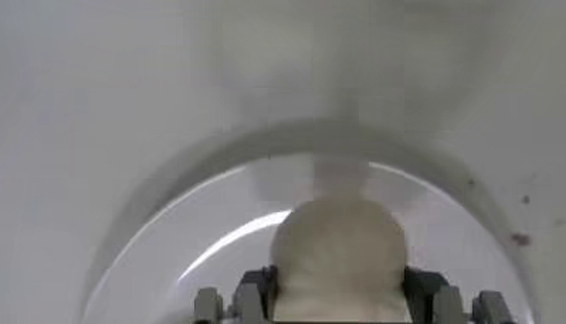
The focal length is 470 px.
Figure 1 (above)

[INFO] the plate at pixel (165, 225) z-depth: 30 centimeters
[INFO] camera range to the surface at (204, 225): 30 centimeters
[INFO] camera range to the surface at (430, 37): 33 centimeters
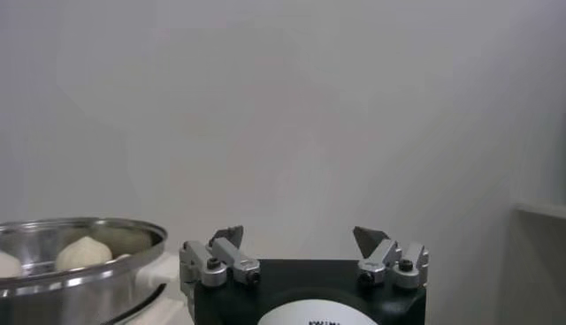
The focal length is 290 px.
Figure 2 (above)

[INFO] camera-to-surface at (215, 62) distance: 57 centimeters
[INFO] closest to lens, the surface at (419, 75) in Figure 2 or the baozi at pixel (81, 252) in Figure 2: The baozi at pixel (81, 252) in Figure 2
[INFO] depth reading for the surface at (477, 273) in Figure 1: 32 centimeters
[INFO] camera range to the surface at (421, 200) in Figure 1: 31 centimeters
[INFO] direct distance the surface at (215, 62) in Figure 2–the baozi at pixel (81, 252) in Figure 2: 39 centimeters
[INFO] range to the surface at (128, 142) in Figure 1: 32 centimeters
